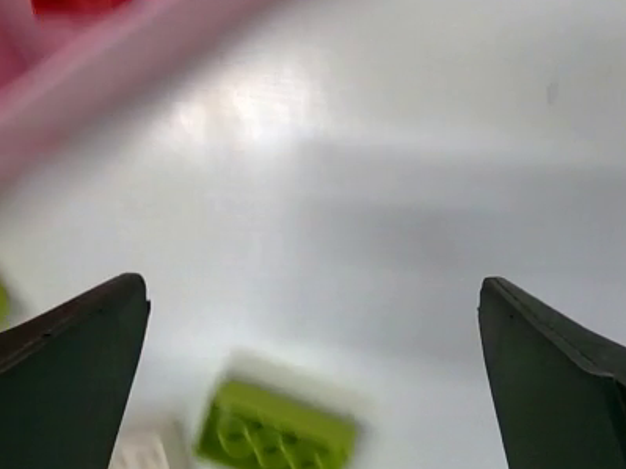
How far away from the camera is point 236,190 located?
0.259 meters

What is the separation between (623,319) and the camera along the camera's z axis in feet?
0.817

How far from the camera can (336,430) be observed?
265mm

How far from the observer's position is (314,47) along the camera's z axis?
0.794 ft

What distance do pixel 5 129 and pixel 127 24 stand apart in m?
0.060

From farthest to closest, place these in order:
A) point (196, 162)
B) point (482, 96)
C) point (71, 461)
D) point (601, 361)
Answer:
1. point (196, 162)
2. point (482, 96)
3. point (71, 461)
4. point (601, 361)

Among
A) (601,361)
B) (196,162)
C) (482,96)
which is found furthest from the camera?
(196,162)

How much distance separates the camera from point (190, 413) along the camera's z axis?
0.285 meters

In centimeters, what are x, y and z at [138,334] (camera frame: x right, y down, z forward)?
(-4.1, 2.3, 14.6)

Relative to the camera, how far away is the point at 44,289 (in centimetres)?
28.1

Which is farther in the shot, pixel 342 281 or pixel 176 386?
pixel 176 386

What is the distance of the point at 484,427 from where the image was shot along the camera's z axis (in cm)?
26.8

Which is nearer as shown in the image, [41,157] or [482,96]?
[482,96]

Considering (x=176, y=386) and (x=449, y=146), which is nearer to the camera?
(x=449, y=146)

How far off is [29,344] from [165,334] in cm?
18.1

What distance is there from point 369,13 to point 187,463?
215mm

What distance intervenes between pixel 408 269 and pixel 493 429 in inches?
3.17

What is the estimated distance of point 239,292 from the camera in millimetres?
269

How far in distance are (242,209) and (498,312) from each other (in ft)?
0.493

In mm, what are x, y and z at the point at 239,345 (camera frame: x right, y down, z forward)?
(-32, 49, 274)

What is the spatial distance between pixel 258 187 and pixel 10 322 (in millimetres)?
133

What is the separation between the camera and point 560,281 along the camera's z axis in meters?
0.249

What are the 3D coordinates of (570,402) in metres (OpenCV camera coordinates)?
(0.038, 0.025, 0.091)
